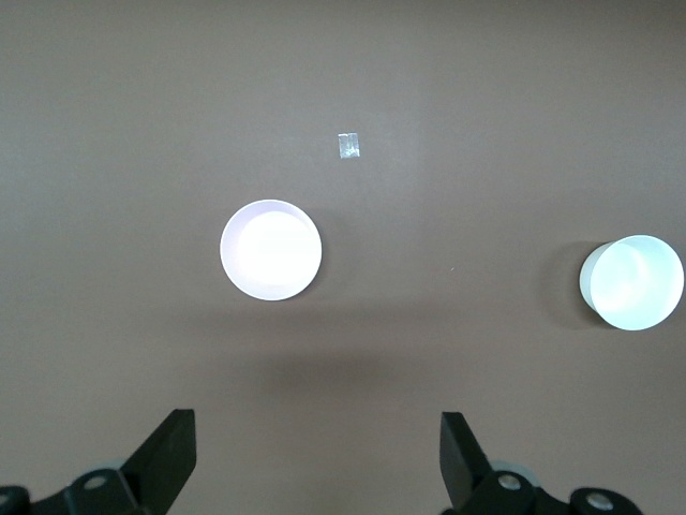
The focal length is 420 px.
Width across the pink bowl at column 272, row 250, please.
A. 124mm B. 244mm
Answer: A
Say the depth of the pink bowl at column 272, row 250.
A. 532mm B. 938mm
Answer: A
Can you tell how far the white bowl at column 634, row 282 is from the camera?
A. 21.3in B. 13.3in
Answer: A
